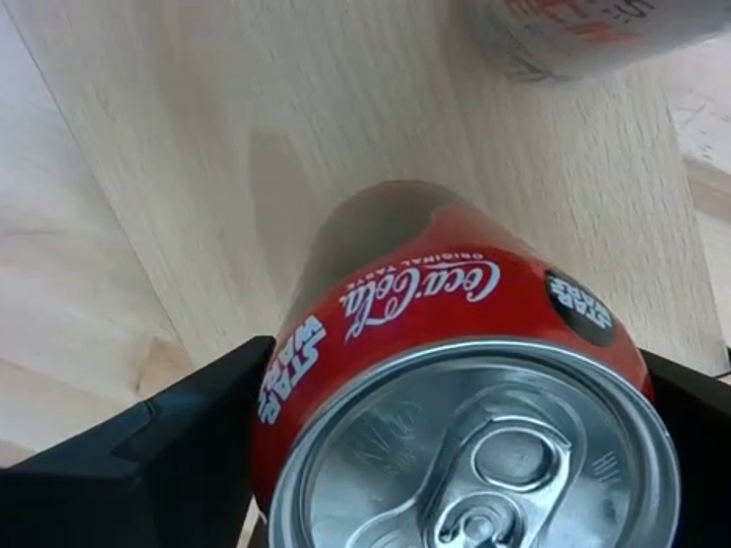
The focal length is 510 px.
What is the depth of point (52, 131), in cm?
22.3
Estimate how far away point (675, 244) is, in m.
0.18
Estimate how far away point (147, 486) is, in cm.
5.8
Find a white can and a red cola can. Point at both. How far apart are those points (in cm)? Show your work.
White can: pixel (556, 39), depth ≈ 10.7 cm
Red cola can: pixel (463, 439), depth ≈ 6.8 cm
Difference in the image plane ≈ 7.6 cm
Depth difference = 10.7 - 6.8 = 3.9 cm
Total distance = √(difference in the image plane² + depth difference²) = √(7.6² + 3.9²) = 8.5 cm
